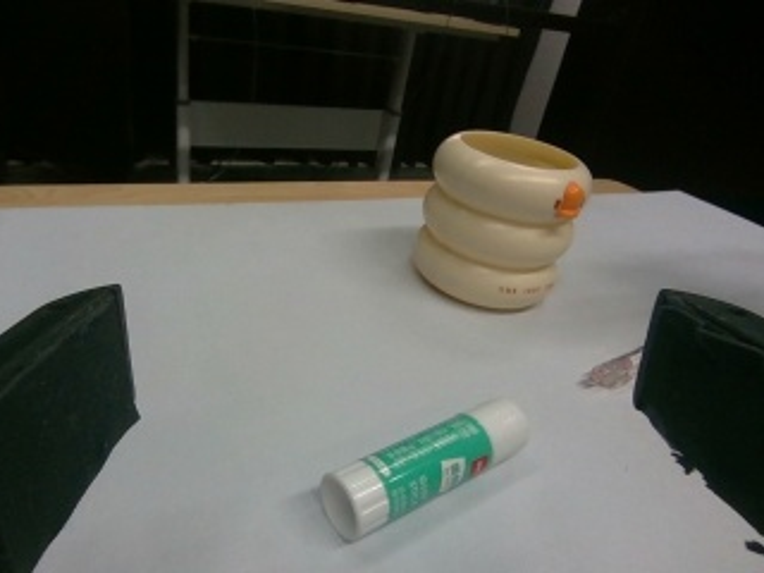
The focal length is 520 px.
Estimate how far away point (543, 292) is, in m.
0.354
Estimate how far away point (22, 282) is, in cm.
30.2
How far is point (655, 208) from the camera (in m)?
0.606
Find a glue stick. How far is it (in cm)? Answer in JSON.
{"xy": [380, 485], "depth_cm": 18.7}
